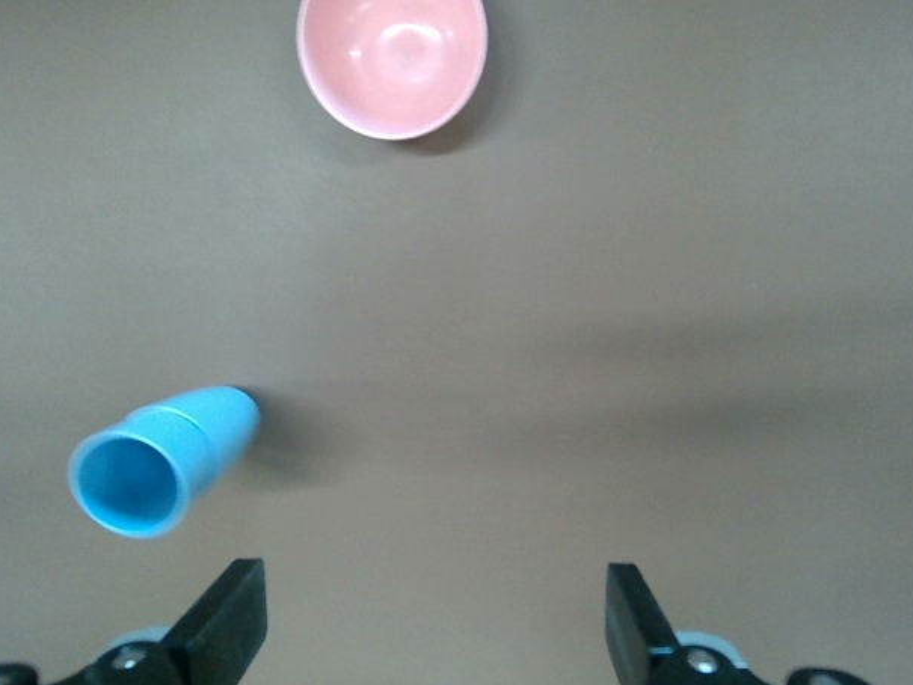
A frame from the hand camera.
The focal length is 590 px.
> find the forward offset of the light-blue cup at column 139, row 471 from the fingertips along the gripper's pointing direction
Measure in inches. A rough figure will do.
12
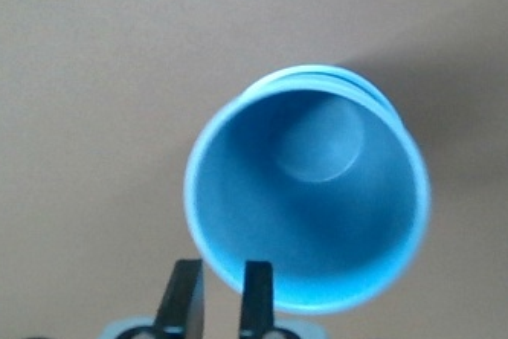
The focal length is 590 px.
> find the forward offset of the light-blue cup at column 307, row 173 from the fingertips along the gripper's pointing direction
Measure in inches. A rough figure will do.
7
